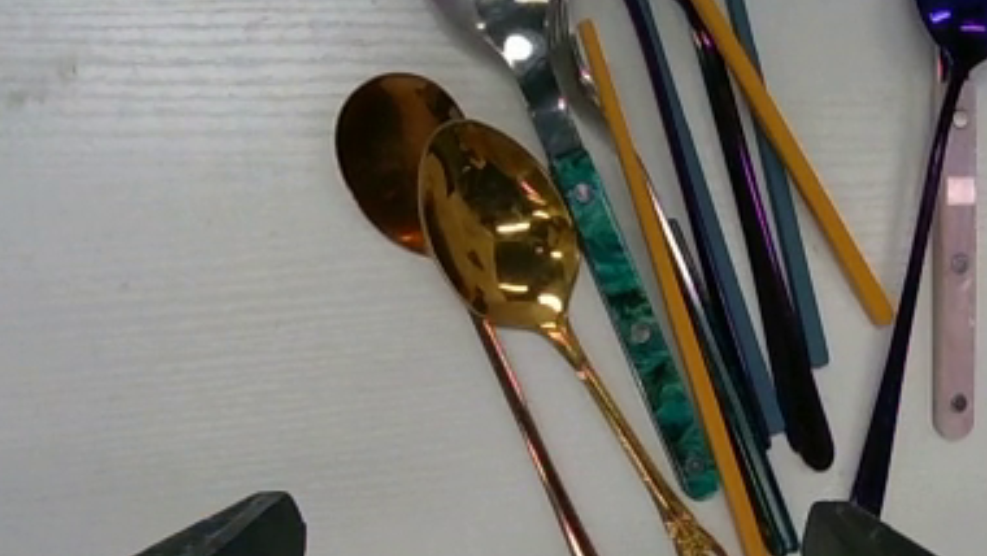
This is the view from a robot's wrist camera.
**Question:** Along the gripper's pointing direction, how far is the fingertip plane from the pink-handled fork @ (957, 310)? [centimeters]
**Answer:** 15.3 cm

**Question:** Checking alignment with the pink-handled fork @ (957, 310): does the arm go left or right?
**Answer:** right

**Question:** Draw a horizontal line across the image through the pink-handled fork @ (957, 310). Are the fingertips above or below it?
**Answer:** below

